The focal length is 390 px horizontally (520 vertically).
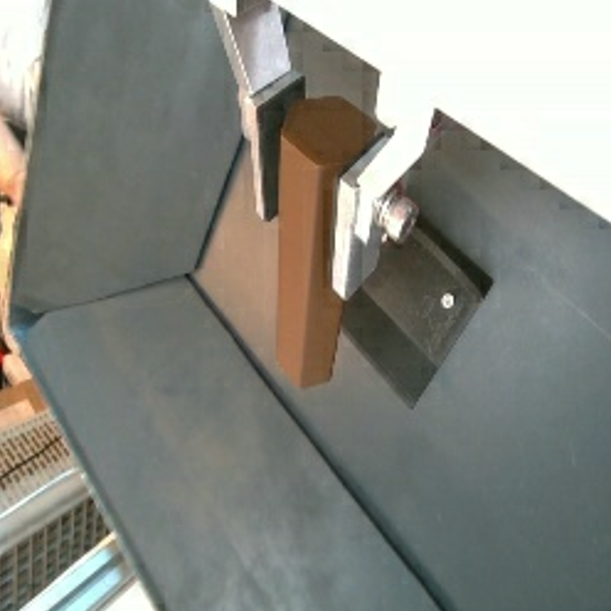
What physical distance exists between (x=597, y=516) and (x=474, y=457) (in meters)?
0.096

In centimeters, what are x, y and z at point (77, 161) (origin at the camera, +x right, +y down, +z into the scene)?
(-26.2, -12.5, 43.4)

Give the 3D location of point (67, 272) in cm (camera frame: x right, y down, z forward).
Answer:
(-31.0, -3.3, 49.1)

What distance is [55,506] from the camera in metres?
0.579

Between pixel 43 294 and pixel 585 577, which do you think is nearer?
pixel 585 577

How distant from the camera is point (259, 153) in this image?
0.436 feet

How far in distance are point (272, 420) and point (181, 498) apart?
0.397ft

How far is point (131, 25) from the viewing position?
384 millimetres

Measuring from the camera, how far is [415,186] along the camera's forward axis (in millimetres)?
362

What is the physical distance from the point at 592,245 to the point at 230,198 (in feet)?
1.200

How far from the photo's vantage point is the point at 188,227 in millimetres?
487

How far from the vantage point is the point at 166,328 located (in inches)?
19.57

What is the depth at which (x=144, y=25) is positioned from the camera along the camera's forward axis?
386 millimetres

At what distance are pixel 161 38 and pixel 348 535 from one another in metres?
0.440

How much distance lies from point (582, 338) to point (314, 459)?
0.893 ft

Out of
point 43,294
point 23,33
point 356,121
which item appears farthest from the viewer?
point 23,33

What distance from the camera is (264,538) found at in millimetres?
412

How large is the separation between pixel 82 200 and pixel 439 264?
0.409m

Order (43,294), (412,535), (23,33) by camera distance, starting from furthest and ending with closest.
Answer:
(23,33) > (43,294) > (412,535)

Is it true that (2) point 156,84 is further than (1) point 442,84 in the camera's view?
Yes

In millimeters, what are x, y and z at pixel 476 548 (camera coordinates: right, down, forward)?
(166, 177, 373)

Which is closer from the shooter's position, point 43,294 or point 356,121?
point 356,121

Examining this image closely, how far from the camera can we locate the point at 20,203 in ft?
1.455
